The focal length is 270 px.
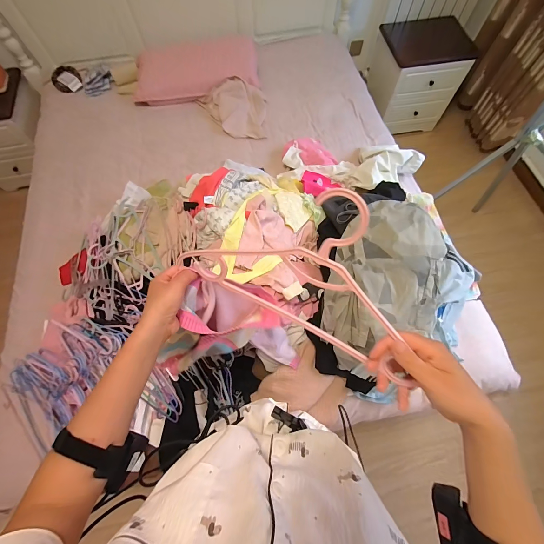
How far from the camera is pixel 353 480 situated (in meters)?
0.314

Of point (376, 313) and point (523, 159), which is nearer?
point (376, 313)

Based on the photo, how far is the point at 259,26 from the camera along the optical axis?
154.8cm

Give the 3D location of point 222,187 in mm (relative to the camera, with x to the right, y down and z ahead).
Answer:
(-151, -260, 839)

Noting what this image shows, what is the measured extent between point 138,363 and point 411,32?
2.278m

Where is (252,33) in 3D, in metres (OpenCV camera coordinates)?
(-0.113, -1.369, 1.560)

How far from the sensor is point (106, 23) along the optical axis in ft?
4.562

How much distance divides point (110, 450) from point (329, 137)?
1.385 meters

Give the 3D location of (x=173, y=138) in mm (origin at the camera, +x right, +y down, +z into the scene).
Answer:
(-473, -638, 1303)

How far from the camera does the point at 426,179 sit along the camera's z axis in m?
2.226

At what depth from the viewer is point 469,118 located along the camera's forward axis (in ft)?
6.064

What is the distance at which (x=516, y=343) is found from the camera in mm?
1523

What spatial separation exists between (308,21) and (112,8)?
104.3 cm

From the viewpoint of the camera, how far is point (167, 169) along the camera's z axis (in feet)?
4.192

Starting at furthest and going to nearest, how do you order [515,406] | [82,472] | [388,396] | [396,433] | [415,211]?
[515,406] > [396,433] > [388,396] > [415,211] > [82,472]

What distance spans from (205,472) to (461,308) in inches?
39.38

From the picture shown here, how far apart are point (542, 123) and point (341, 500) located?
4.549 ft

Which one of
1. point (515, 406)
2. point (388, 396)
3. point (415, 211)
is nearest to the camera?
point (415, 211)

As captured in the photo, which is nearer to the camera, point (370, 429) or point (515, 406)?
point (370, 429)

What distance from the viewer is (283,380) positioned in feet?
2.541

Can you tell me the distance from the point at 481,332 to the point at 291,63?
152.3cm

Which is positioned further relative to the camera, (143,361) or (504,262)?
(504,262)

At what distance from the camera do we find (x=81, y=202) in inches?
47.33
